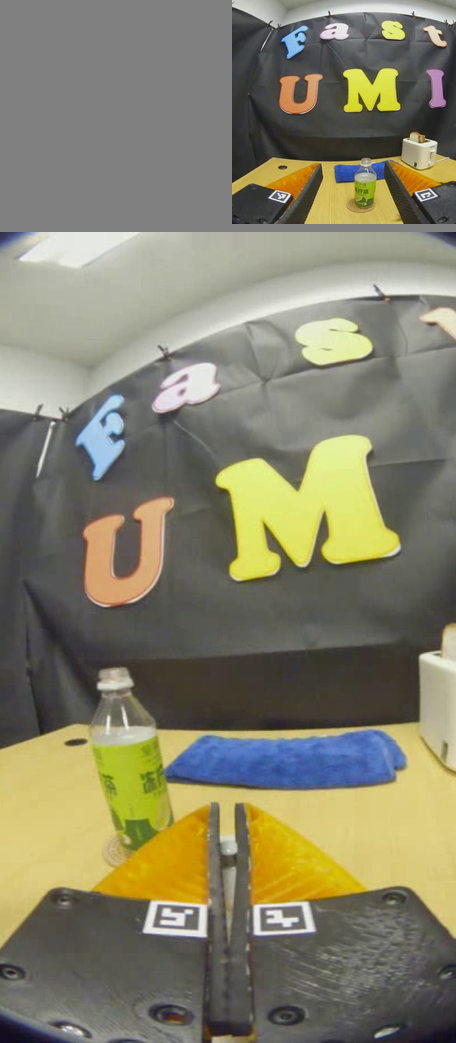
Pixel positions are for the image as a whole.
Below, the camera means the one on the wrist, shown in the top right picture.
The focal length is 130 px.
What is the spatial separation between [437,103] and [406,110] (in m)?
0.231

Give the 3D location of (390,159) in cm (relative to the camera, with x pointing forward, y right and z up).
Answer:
(66.9, 27.1, -32.1)

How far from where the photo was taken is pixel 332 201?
12.36 inches

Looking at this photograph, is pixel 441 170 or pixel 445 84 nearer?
pixel 441 170

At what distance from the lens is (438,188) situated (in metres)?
0.058

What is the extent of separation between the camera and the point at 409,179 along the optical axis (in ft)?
0.312

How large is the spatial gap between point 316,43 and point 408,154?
99.0 cm

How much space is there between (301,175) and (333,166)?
1.807 feet

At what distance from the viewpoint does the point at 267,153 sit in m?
0.715

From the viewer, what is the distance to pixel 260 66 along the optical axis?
29.14 inches

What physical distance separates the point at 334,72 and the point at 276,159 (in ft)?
2.327

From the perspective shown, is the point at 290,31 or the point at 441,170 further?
the point at 290,31

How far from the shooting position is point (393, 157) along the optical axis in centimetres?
69.0

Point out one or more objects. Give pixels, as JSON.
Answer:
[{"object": "water bottle", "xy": [365, 184]}]

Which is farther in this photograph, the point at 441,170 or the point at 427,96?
the point at 427,96

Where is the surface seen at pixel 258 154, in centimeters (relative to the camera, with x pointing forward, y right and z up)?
(68.5, -60.0, -32.8)

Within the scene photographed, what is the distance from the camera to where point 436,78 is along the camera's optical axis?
2.053 feet

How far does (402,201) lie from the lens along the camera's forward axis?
7.1cm
